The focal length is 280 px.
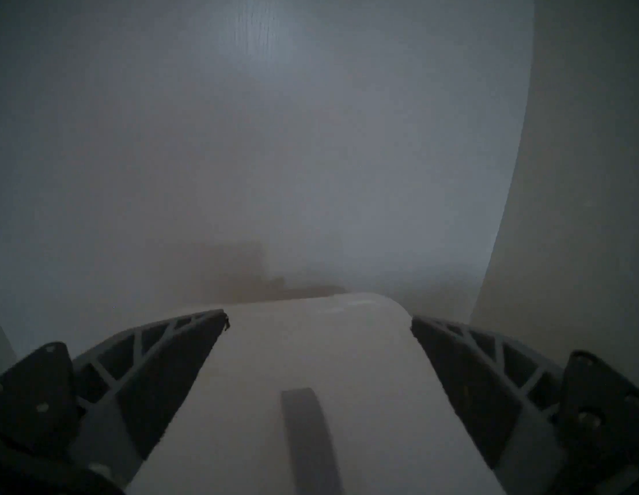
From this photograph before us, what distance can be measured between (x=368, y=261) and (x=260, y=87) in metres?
0.318

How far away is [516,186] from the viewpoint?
1.633 ft

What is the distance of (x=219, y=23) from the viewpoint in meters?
0.288

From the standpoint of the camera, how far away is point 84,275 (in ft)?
1.190

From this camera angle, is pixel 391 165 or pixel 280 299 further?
pixel 280 299

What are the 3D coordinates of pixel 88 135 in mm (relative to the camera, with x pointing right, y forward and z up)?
(-285, 296, 136)

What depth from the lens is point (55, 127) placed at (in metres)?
0.278

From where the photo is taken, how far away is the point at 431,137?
16.63 inches

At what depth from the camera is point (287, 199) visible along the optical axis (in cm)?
40.2

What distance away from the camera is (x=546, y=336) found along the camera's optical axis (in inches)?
18.42

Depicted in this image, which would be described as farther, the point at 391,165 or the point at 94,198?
the point at 391,165

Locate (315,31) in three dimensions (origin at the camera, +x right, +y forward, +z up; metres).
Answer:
(-0.004, 0.319, 0.272)

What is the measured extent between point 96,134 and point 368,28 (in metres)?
0.375

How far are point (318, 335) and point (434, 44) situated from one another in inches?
17.20

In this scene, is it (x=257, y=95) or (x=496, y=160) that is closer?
(x=257, y=95)

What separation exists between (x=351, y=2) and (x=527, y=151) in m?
0.398

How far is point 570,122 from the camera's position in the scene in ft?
1.234

